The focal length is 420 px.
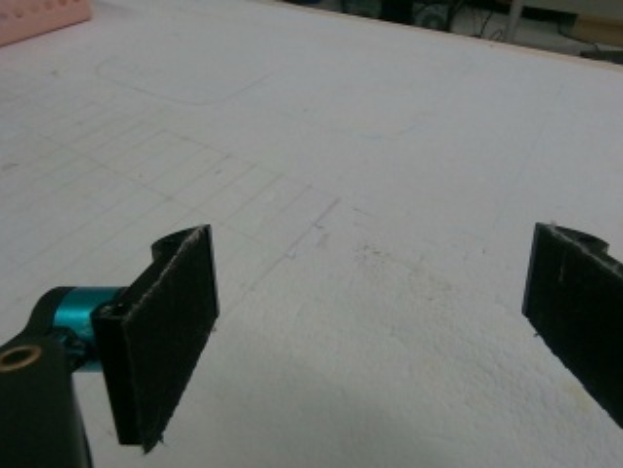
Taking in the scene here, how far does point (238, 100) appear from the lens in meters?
0.311

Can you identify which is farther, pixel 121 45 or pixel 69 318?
pixel 121 45

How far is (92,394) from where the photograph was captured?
141 millimetres

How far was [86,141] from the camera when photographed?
0.276m

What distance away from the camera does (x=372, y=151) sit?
0.256 meters

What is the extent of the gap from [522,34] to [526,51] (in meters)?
2.224

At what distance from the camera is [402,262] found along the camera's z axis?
189mm

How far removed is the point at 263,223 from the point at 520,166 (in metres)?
0.151

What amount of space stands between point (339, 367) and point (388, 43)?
330 mm

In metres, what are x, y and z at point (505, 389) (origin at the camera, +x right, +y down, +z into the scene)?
(0.067, 0.054, 0.144)

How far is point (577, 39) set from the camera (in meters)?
2.062

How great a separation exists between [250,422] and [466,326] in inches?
3.46

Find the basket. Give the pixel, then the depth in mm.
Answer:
(2, 24), 400 mm

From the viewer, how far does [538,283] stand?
93 millimetres

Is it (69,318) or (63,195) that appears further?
(63,195)

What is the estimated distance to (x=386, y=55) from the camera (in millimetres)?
366

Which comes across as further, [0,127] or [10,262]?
[0,127]

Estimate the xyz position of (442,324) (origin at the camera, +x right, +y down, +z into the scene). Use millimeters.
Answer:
(52, 36, 164)
